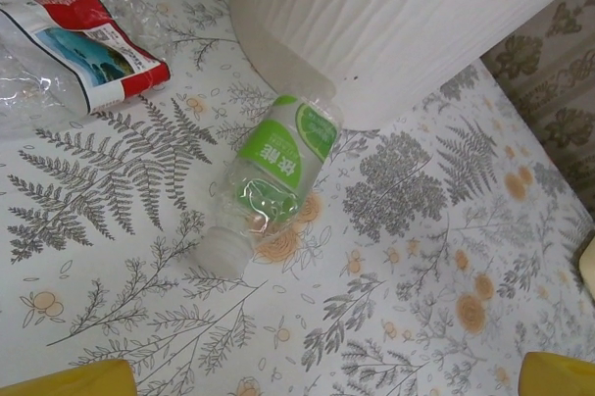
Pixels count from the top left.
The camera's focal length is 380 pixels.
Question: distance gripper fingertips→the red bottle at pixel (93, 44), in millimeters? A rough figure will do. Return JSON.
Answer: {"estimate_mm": 263}

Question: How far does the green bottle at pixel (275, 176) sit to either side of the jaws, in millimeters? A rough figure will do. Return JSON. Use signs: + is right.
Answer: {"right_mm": -30}

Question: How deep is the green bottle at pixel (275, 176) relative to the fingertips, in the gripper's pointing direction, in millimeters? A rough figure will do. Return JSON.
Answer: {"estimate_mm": 177}

